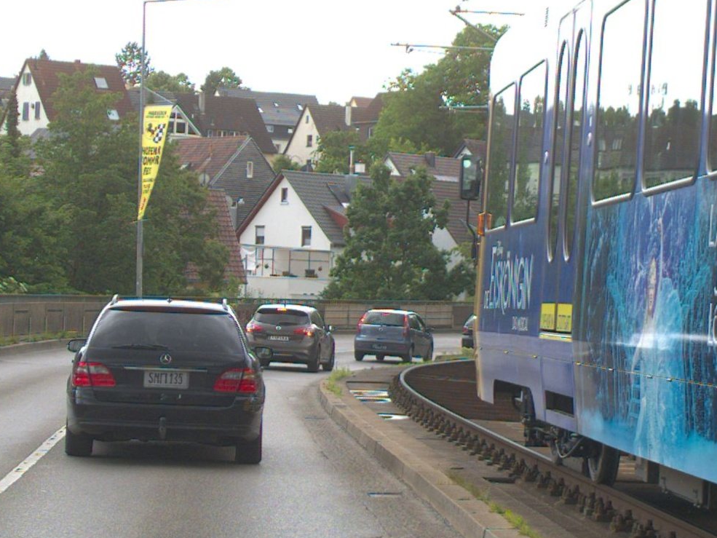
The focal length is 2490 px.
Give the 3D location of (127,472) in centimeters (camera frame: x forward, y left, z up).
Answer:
(2086, 194, -170)

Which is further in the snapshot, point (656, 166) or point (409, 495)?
point (409, 495)

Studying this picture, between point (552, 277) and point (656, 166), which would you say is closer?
point (656, 166)

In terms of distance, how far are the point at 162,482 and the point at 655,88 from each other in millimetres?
8076

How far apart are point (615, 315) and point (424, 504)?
5.05 meters

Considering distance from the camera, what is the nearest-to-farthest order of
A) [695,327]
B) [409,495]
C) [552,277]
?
[695,327], [552,277], [409,495]

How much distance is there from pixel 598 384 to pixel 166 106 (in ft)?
209

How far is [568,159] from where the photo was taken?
1671 cm

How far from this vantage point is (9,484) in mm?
19318

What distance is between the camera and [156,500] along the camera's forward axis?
18.3 m

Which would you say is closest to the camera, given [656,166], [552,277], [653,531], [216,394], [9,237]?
[656,166]

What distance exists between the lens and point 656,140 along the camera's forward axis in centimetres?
1329

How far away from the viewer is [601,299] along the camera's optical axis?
14752 mm

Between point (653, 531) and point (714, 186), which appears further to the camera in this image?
point (653, 531)

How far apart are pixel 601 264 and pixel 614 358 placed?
32.3 inches

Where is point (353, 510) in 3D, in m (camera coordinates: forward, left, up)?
(18.14, 0.04, -1.75)

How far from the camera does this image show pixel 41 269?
7794 cm

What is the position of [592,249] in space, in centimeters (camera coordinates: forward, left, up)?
(1535, -143, 12)

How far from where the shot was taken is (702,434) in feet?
38.3

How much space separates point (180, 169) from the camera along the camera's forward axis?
3030 inches

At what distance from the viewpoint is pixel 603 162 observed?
15148 mm

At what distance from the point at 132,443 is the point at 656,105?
9314mm

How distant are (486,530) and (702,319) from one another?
15.5 ft
